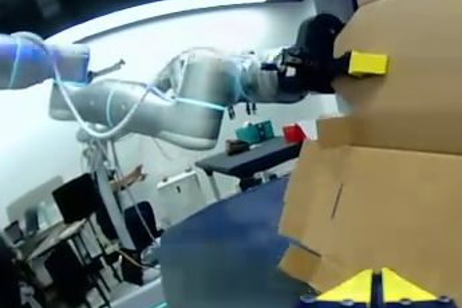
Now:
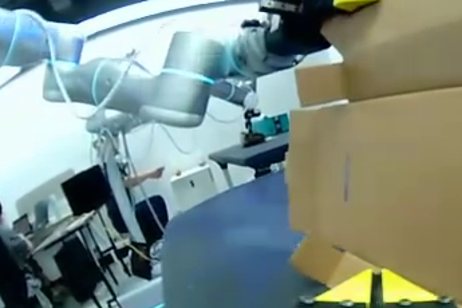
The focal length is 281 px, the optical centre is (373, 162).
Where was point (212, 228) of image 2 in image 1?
[206, 239]
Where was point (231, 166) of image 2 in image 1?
[216, 174]
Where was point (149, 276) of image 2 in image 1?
[140, 282]
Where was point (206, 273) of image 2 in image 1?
[205, 280]
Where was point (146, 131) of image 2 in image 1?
[135, 140]
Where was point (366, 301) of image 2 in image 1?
on the gripper
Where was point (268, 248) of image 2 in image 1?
[256, 258]
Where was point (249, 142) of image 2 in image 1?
[234, 150]
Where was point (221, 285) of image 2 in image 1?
[219, 290]
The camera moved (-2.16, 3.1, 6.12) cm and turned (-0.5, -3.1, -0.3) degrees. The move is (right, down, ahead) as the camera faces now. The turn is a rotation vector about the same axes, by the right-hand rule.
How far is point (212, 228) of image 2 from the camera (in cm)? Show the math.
In image 1: (206, 239)
Lens distortion: too large to triangulate
Depth: about 43.4 cm
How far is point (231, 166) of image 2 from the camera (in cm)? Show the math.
In image 1: (216, 174)
Lens distortion: too large to triangulate
Depth: about 260.1 cm
